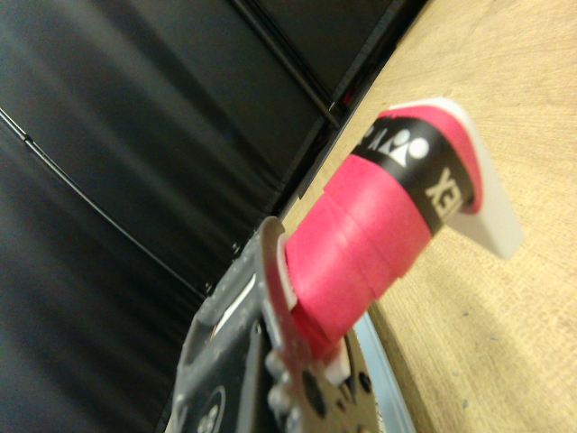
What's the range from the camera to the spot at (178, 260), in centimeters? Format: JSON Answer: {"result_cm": 65.8}
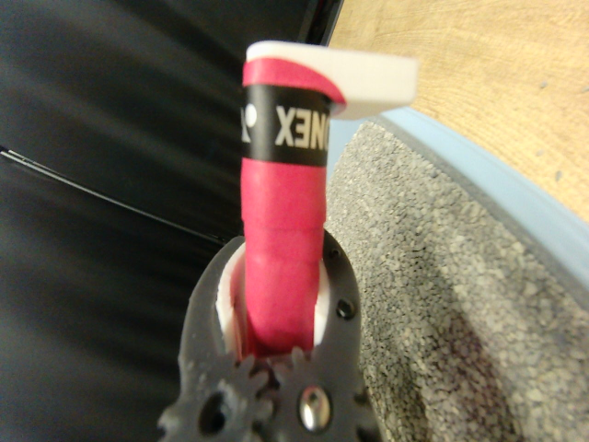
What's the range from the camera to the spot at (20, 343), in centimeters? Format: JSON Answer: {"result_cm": 49.2}
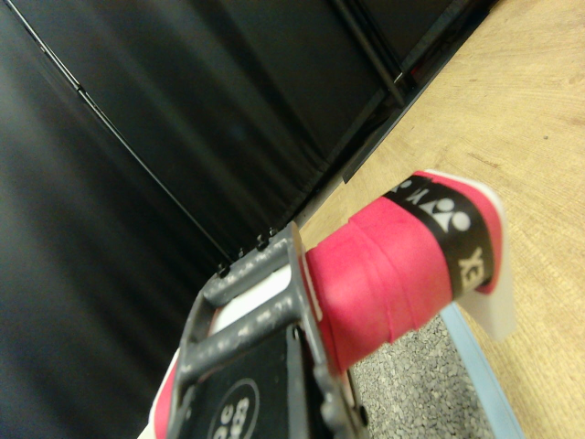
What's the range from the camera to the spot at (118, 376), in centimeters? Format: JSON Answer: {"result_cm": 51.3}
